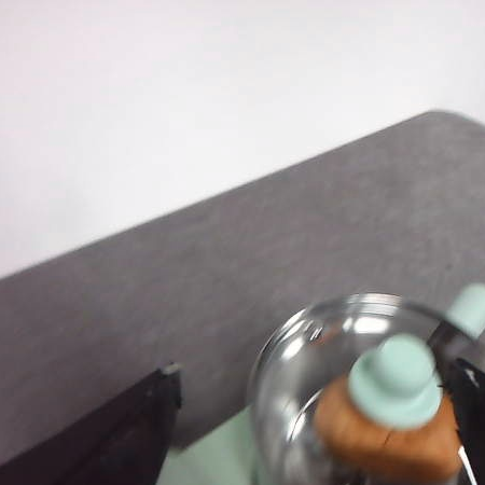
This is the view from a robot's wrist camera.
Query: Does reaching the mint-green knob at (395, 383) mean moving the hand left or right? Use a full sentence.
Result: The side of the gripper that the mint-green knob at (395, 383) is on is the right.
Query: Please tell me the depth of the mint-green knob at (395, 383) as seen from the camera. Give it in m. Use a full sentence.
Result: The depth of the mint-green knob at (395, 383) is 0.246 m.
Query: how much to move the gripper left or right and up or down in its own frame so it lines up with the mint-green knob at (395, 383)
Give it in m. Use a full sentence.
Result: To line the gripper up with the mint-green knob at (395, 383) in its own frame, it should move 0.039 m to the right and 0.073 m down.
